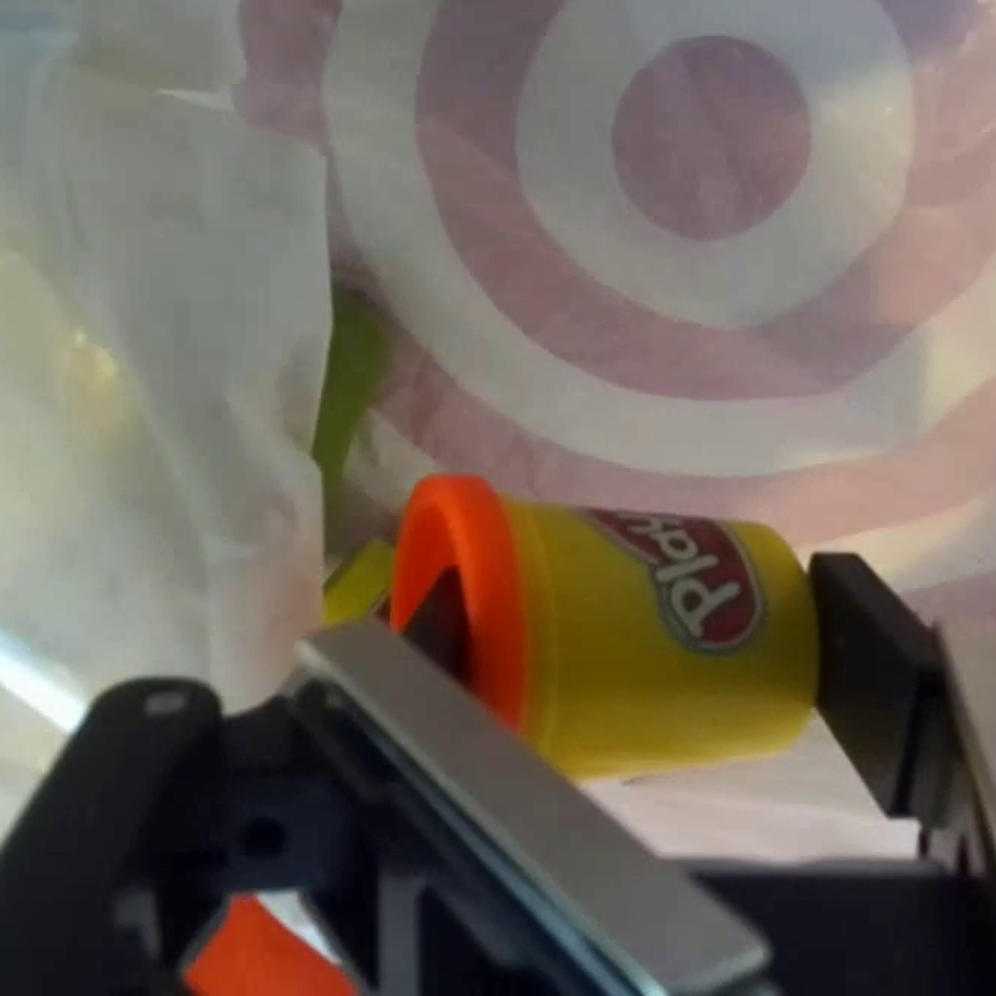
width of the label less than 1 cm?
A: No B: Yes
A

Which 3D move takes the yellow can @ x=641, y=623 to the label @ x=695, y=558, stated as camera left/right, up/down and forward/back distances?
0.9 cm to the right; 0.8 cm up; 0.9 cm forward

